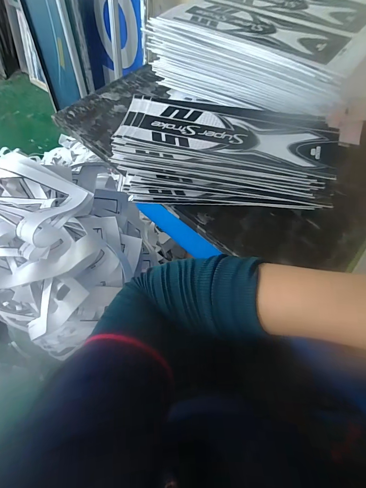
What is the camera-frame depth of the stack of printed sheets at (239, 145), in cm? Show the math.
Edges: (111, 147), (336, 164)
Actual span parallel to the image plane ≈ 32.5 cm
Span in the image = √((336 − 111)² + (164 − 147)²) = 226 px
Focal length ≈ 260 px
Depth = focal length × actual span / span in the image = 260 × 32.5 / 226 = 37.4 cm
